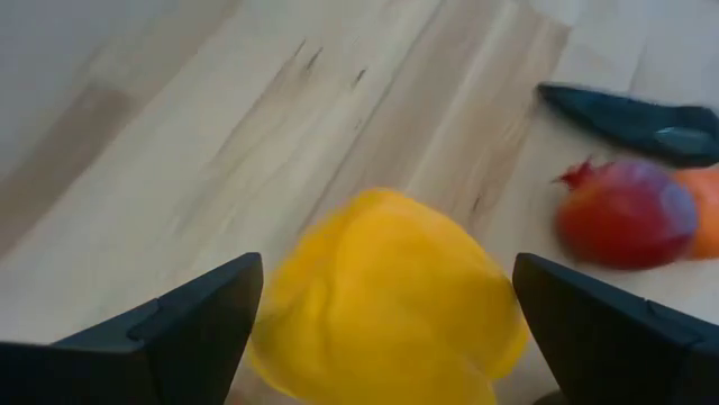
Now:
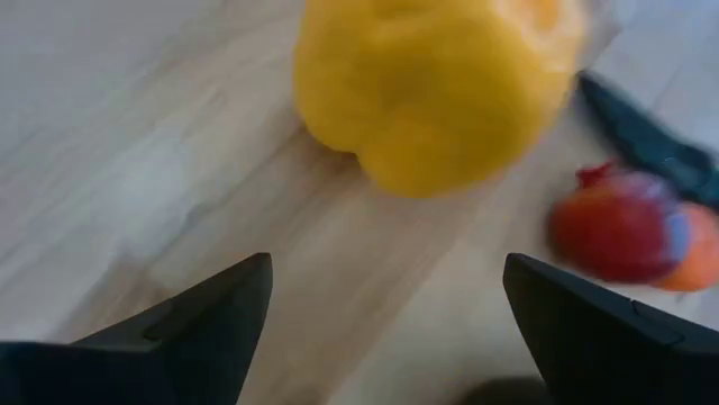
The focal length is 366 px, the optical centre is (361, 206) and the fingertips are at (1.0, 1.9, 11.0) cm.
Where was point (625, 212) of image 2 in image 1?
[617, 202]
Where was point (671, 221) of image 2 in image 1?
[666, 196]
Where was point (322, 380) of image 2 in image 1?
out of view
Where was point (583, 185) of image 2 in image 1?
[572, 186]
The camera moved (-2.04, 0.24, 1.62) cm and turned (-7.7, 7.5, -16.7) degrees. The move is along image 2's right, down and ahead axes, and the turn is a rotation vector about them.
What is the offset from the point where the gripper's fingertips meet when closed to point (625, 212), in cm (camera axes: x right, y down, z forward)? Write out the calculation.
In image 1: (617, 202)
Lens distortion: small
Without the rotation = (617, 202) rotated by (7.7, -7.5, 16.7) degrees = (549, 217)
Parallax in x = 549 - 625 = -76 px
Pixels from centre = 549 - 361 = 188 px
Depth = (focal length * move right - pixels from centre * move ahead) / parallax = (366 * (-2.04) - 188 * 1.62) / (-76) = (-746.64 - 304.56) / (-76) = -1051.2 / (-76) = 13.8 cm
Right of the camera = (x - centre x) * depth / focal length = (625 - 361) * 13.8 / 366 = 10.0 cm
Down from the camera = (y - centre y) * depth / focal length = (212 - 206) * 13.8 / 366 = 0.2 cm
From the fingertips = (right, down, depth) - fingertips = (10.0, 0.2, 13.8) - (1.0, 1.9, 11.0) = (9.0, -1.7, 2.8) cm
Between the fingers? no
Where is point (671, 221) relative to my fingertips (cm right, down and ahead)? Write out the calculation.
In image 1: (666, 196)
Lens distortion: small
Without the rotation = (666, 196) rotated by (7.7, -7.5, 16.7) degrees = (590, 224)
Parallax in x = 590 - 671 = -81 px
Pixels from centre = 590 - 361 = 229 px
Depth = (focal length * move right - pixels from centre * move ahead) / parallax = (366 * (-2.04) - 229 * 1.62) / (-81) = (-746.64 - 370.98) / (-81) = -1117.62 / (-81) = 13.8 cm
Right of the camera = (x - centre x) * depth / focal length = (671 - 361) * 13.8 / 366 = 11.7 cm
Down from the camera = (y - centre y) * depth / focal length = (221 - 206) * 13.8 / 366 = 0.6 cm
From the fingertips = (right, down, depth) - fingertips = (11.7, 0.6, 13.8) - (1.0, 1.9, 11.0) = (10.7, -1.3, 2.8) cm
Between the fingers? no
